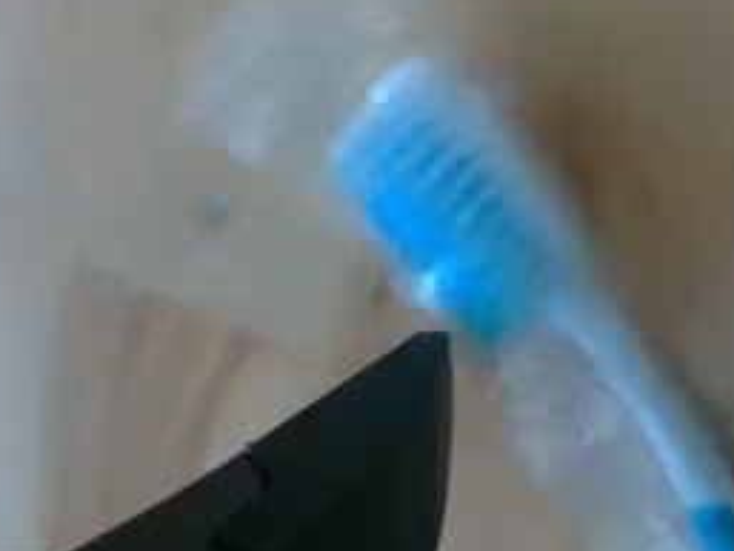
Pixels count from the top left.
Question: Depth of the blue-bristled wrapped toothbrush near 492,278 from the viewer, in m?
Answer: approximately 0.113 m

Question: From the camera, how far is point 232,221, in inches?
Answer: approximately 5.1 in

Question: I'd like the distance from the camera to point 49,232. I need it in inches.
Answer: approximately 5.7 in

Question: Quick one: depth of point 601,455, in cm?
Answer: approximately 12.3 cm

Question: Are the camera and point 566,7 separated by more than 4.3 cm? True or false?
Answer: true

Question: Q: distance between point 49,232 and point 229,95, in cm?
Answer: approximately 3.9 cm

